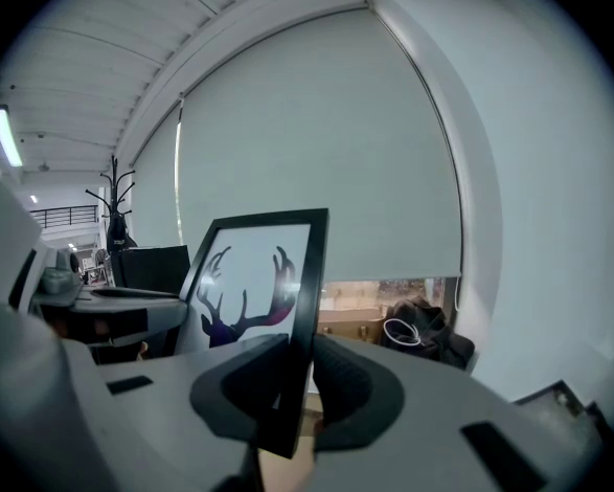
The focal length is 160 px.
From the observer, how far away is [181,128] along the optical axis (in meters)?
0.922

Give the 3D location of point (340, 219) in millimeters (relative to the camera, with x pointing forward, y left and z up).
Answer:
(618, -133, 107)

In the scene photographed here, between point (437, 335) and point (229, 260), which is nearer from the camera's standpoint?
point (229, 260)

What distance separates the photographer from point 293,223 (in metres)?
0.147

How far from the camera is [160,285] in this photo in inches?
21.53

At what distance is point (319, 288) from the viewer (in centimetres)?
11.8

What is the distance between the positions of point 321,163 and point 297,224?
0.578m

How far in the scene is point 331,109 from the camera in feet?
1.886

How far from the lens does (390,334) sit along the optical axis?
416 millimetres

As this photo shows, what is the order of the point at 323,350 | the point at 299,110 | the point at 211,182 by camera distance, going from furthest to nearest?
the point at 211,182
the point at 299,110
the point at 323,350

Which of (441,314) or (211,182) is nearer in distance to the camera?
(441,314)

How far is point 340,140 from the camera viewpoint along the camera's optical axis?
582 mm

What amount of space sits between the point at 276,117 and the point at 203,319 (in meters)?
0.888

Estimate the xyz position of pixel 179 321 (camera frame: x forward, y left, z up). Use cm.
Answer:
(12.4, 13.1, -7.7)

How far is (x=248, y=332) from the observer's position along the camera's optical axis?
0.377 ft

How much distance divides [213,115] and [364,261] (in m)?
1.275

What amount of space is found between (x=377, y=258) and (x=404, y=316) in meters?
0.244

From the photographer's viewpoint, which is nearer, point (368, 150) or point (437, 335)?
point (437, 335)

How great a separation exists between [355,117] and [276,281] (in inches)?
29.31

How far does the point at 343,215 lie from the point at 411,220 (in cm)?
26.2

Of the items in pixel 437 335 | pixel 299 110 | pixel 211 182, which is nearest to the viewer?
pixel 437 335

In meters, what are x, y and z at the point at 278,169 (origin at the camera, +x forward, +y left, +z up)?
(0.683, 0.129, 0.356)

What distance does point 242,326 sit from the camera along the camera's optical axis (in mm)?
118
